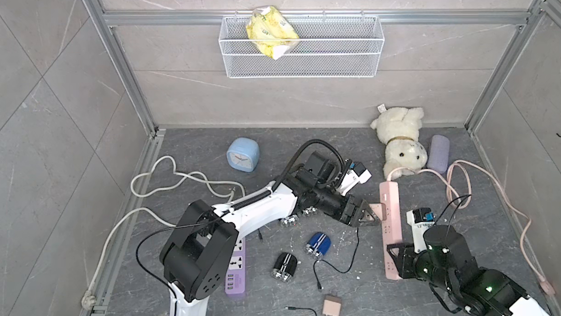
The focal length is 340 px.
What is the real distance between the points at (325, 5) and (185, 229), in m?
0.712
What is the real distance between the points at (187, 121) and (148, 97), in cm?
15.5
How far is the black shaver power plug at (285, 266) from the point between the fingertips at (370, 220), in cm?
25.4
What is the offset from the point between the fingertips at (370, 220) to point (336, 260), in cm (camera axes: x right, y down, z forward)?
-7.3, 12.8, 9.2
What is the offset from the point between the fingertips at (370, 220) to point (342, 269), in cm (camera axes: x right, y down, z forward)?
-5.8, 14.6, 8.1
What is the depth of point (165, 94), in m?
1.164
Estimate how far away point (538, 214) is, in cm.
97.0
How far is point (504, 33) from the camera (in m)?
0.992
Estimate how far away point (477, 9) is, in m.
0.929
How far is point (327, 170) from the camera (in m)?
0.741
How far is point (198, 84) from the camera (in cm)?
113.3
